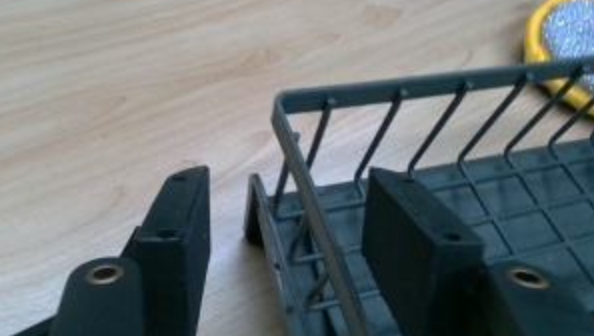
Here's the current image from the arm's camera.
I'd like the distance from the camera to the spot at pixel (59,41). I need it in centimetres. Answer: around 27.1 centimeters
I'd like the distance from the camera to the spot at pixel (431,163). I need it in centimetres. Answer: around 27.3 centimeters
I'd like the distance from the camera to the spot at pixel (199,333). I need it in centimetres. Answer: around 18.9 centimeters
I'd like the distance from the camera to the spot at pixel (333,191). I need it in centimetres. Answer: around 23.3 centimeters
